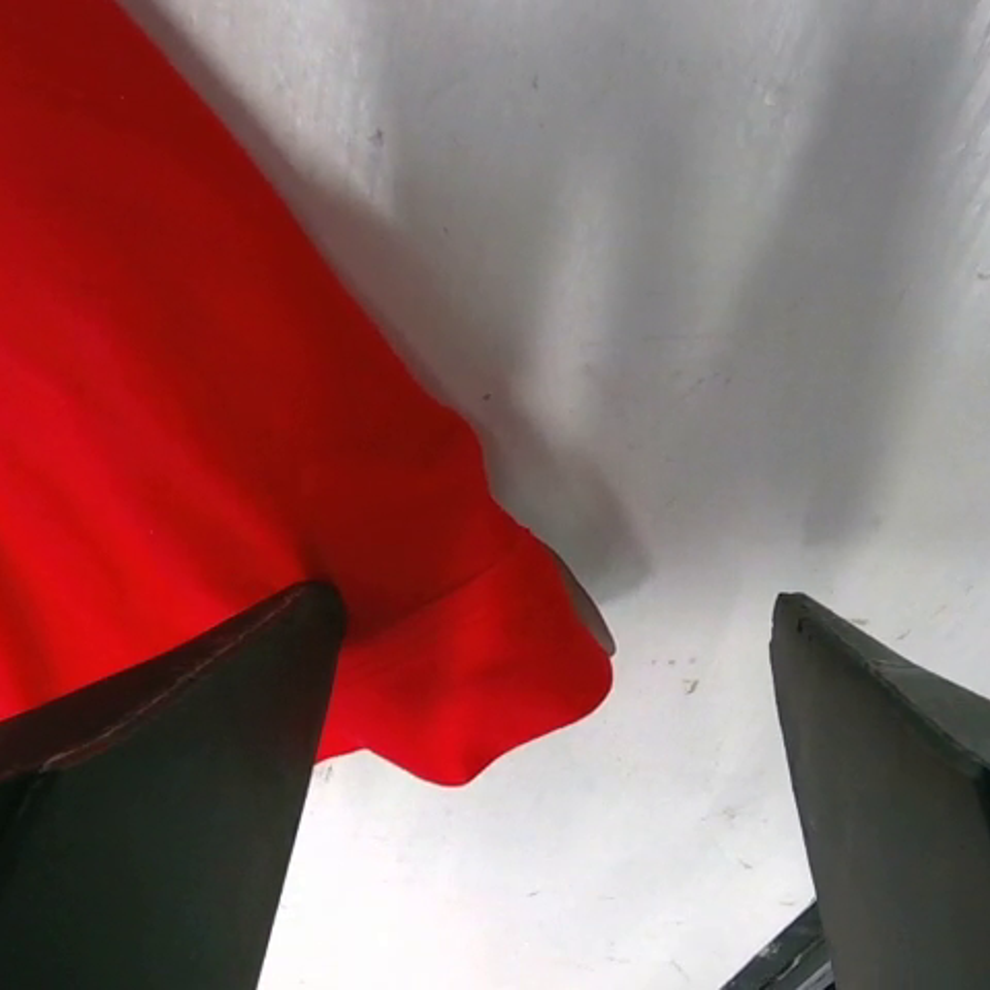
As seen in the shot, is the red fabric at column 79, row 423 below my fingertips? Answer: No
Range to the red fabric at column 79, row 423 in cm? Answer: 15 centimeters
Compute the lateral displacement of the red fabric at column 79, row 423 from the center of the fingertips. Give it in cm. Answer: Left by 8 centimeters
